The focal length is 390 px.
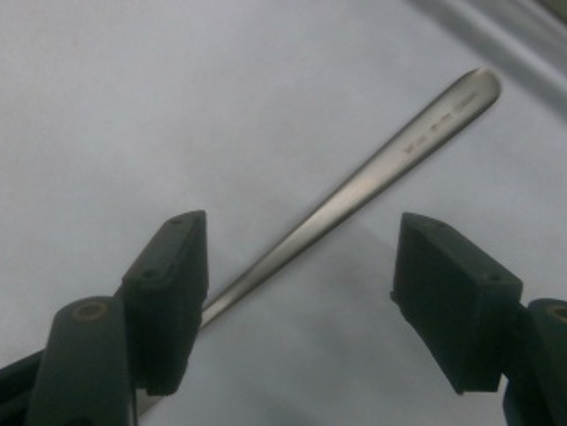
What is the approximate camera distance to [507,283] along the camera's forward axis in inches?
2.73

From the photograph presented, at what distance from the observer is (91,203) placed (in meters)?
0.130

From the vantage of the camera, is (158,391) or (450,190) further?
(450,190)

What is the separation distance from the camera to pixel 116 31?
0.129 m

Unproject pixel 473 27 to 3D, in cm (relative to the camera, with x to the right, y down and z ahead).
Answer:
(6.3, -6.1, 12.9)

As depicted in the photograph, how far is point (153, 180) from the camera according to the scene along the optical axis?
0.130 metres

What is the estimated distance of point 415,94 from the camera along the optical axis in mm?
130

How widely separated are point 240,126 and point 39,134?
7.0cm

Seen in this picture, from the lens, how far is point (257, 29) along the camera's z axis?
12.9cm

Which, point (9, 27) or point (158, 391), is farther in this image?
point (9, 27)

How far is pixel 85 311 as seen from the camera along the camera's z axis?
64mm

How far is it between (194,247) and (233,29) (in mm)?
82

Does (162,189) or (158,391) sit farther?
(162,189)

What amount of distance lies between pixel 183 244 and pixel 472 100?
10.6cm

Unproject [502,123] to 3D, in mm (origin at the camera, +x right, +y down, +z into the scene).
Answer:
(72, -30, 130)

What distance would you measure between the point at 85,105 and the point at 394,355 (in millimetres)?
136

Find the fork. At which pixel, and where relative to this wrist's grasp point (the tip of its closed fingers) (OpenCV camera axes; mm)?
(388, 167), offset (31, -22, 17)

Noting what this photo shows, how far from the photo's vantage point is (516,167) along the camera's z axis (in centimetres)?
13.0
